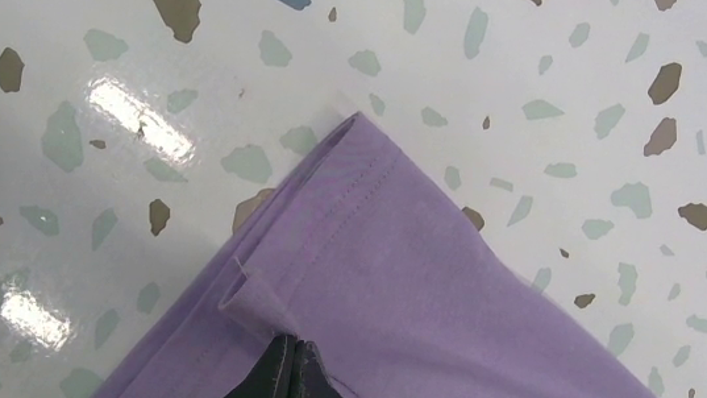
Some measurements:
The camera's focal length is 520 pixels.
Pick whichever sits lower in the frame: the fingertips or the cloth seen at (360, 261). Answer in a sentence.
In the frame, the fingertips appear lower than the cloth seen at (360, 261).
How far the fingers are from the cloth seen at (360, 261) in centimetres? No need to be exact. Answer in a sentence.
The cloth is 6 centimetres away.
